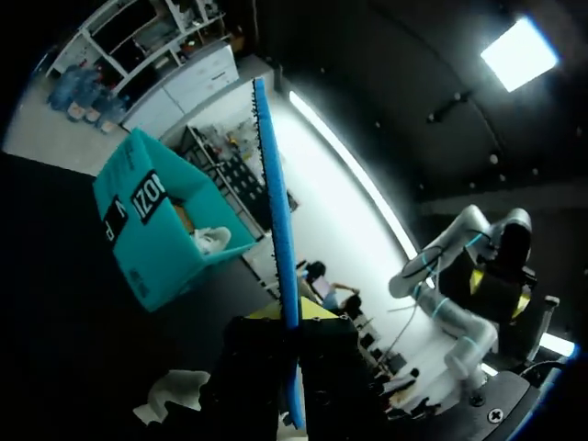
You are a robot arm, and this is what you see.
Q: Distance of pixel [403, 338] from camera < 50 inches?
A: No.
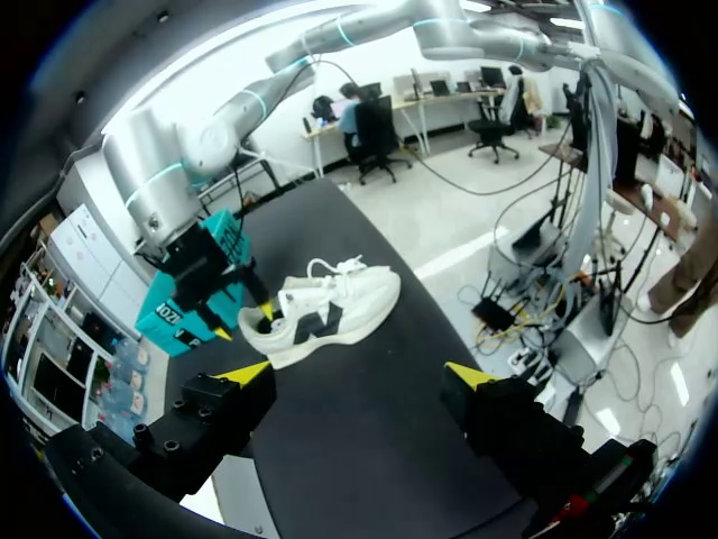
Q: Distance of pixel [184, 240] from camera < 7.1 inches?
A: No.
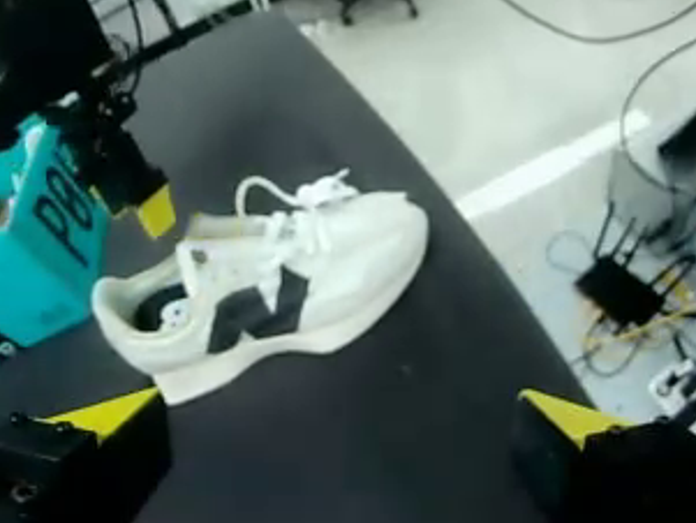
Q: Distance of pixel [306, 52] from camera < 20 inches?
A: No.
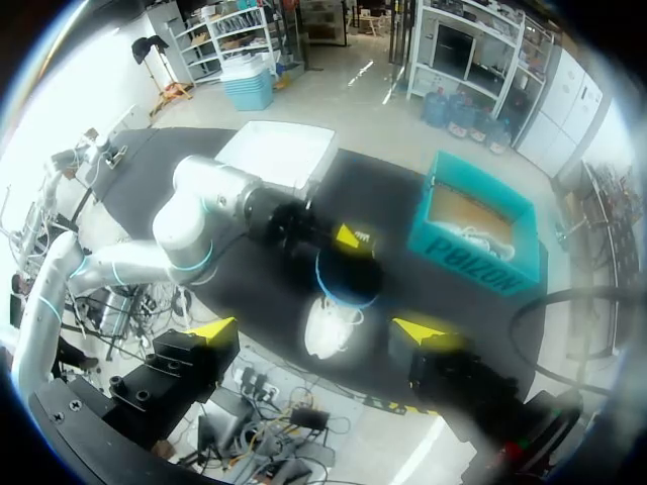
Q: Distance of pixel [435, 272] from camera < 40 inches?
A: Yes.
